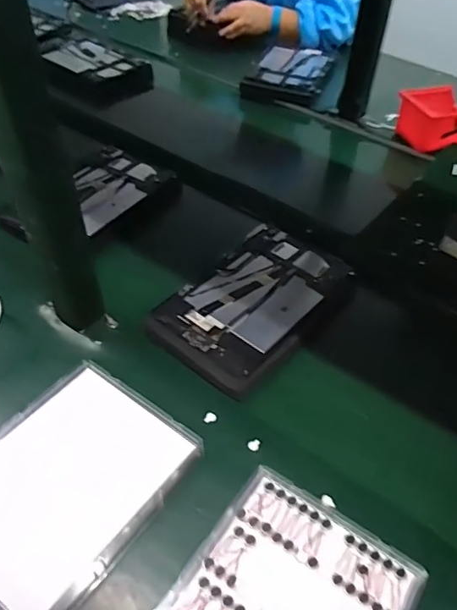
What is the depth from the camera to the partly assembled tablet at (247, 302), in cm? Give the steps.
Opposite edges: (188, 366), (310, 248)
Real size across the view: about 21.6 cm
Size in pixels = sqrt((310 - 188)^2 + (366 - 248)^2) = 170 px
Focal length: about 480 px
Depth = focal length * real size / size in pixels = 480 * 21.6 / 170 = 61.0 cm
